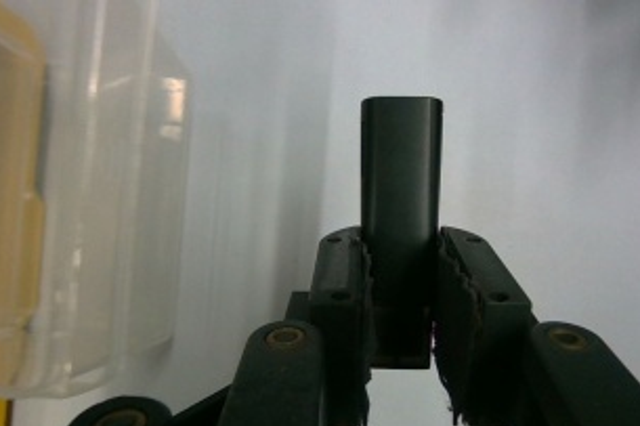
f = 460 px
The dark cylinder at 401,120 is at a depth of 8.7 cm.
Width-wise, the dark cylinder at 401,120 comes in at 1.5 cm.
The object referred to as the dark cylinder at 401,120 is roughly 5.3 cm long.
